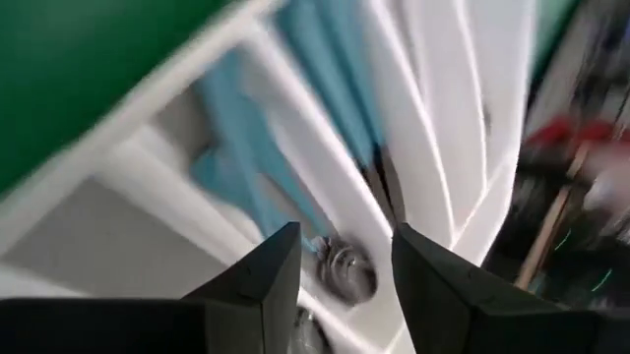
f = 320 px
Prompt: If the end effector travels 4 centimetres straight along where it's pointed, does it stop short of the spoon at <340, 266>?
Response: yes

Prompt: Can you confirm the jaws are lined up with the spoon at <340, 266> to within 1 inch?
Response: no

